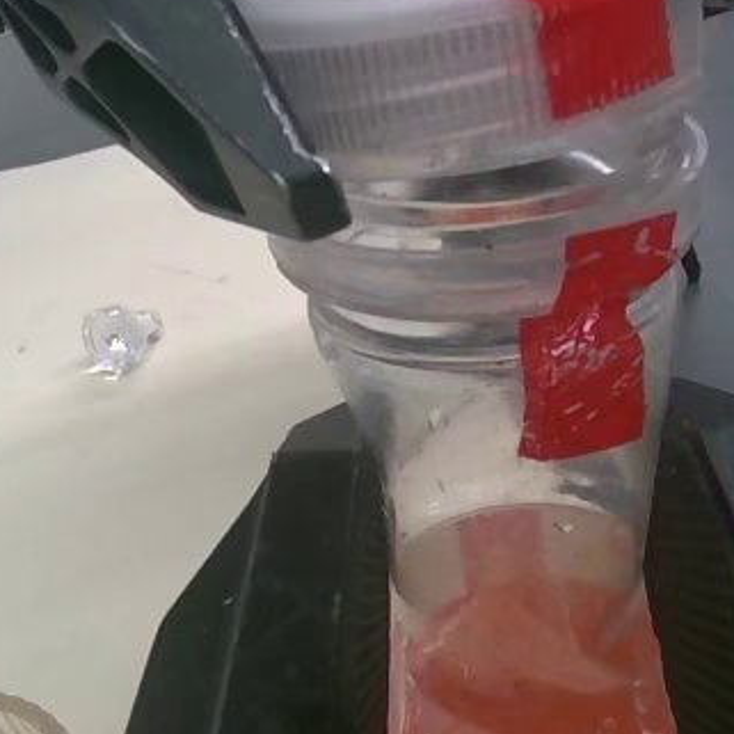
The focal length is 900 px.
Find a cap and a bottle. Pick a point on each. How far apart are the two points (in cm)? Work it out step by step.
Cap: pixel (419, 51), depth ~ 6.1 cm
Bottle: pixel (492, 81), depth ~ 5.9 cm
Difference across the image ~ 0.5 cm
Depth difference = 6.1 - 5.9 = 0.2 cm
Total distance = sqrt(difference across the image**2 + depth difference**2) = sqrt(0.5**2 + 0.2**2) = 0.5 cm
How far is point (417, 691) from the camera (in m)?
0.095
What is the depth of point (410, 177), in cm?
6.3
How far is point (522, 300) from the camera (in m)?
0.065
